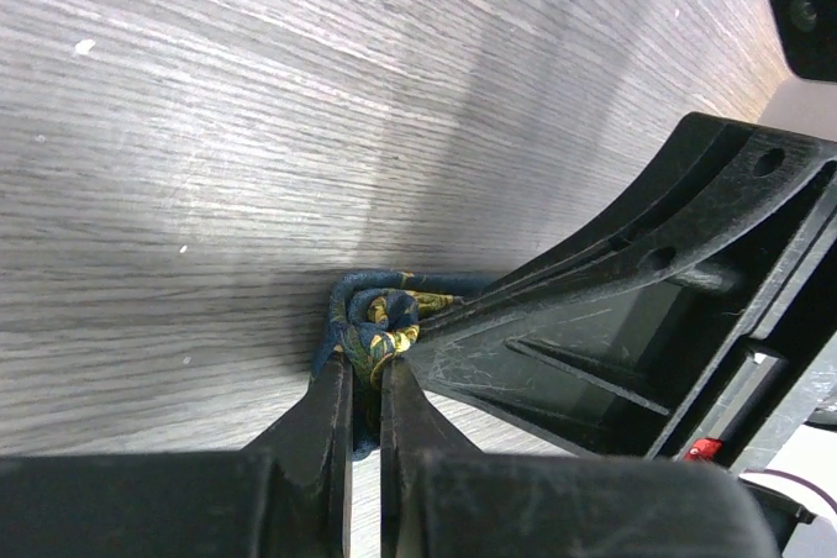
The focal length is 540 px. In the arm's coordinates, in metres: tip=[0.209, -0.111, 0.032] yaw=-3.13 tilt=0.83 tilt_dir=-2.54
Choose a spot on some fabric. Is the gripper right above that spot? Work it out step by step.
Fabric: at (382, 301)
Where the gripper would land: (315, 334)
Gap right in the picture ≈ 0.013 m
Gap up in the picture ≈ 0.012 m
Picture right, in the arm's axes = (cos(yaw), sin(yaw)) = (cos(-3.13), sin(-3.13)) = (-1.000, -0.012)
Picture up, in the arm's axes = (-sin(yaw), cos(yaw)) = (0.012, -1.000)
Move = gap right · picture right + gap up · picture up = 0.013 · (-1.000, -0.012) + 0.012 · (0.012, -1.000) = (-0.013, -0.012) m
New position = tip + move = (0.209, -0.111) + (-0.013, -0.012) = (0.196, -0.123) m
Length of the move = √((-0.013)² + (-0.012)²) = 0.018 m
Lined up (within 0.02 m)? 0.018 < 0.02, so yes
